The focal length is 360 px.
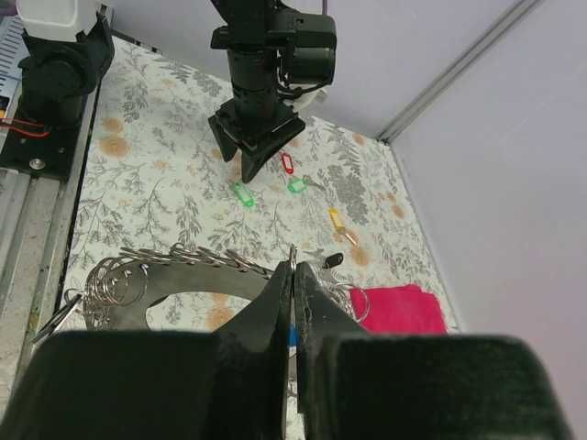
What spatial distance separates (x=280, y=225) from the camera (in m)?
0.61

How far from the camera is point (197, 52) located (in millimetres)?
740

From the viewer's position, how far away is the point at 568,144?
65.0cm

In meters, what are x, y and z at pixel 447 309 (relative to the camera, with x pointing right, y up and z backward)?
(0.319, -0.181, -0.758)

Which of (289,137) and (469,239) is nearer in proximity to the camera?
(289,137)

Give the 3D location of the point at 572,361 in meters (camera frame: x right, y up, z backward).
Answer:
(0.463, -0.231, -0.595)

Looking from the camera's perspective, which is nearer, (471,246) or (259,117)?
(259,117)

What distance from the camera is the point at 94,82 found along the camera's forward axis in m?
0.41

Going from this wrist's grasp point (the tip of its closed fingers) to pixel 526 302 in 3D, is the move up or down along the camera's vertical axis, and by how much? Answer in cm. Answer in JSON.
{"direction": "down", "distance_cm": 12.8}

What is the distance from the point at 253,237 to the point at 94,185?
0.759 ft

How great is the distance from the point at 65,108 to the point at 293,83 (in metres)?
0.28

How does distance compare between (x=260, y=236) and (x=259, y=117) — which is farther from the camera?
(x=260, y=236)

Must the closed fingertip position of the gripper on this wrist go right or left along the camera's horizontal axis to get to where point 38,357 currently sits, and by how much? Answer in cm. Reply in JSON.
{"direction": "left", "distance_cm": 2.3}

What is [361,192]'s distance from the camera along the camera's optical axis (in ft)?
2.62

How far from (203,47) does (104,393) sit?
2.701 ft

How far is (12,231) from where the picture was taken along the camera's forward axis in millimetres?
383

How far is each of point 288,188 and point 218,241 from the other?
198 mm

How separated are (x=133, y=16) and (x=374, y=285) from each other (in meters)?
0.68

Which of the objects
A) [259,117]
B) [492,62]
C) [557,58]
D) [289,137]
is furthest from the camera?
[492,62]

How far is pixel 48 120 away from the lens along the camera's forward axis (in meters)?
0.45

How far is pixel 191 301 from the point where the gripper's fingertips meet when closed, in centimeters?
34.2

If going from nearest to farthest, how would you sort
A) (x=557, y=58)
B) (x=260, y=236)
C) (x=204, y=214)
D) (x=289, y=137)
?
1. (x=289, y=137)
2. (x=204, y=214)
3. (x=260, y=236)
4. (x=557, y=58)

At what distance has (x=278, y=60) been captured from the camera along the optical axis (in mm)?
398

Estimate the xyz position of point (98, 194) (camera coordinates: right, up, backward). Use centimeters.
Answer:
(-25.5, 3.8, -45.8)

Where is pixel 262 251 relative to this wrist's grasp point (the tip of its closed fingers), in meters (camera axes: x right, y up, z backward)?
(-0.052, -0.024, -0.410)

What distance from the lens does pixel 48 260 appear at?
389 millimetres

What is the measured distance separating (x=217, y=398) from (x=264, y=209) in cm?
58.0
